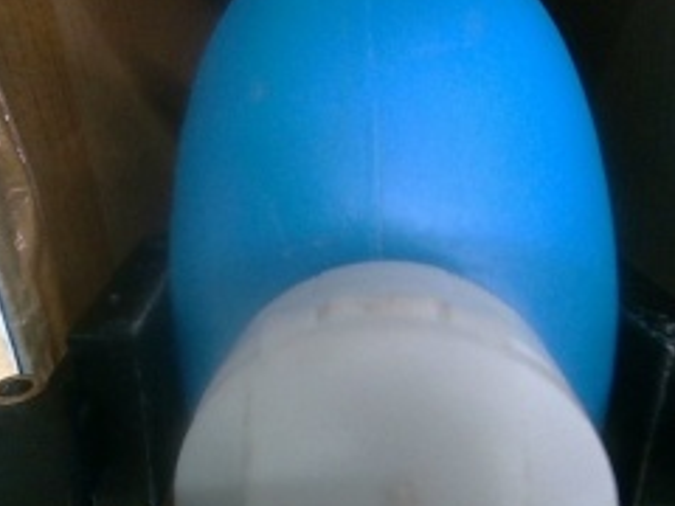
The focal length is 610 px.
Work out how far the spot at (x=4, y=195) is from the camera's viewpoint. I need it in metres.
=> I'd say 0.072 m.
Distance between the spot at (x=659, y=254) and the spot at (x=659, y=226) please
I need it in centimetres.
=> My estimate is 0.5 cm.
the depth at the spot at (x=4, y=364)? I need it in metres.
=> Its depth is about 0.286 m.
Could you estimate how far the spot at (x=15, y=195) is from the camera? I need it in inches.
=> Approximately 2.9 in.
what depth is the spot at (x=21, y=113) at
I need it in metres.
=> 0.073 m or so.
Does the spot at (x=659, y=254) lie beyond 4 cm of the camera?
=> yes
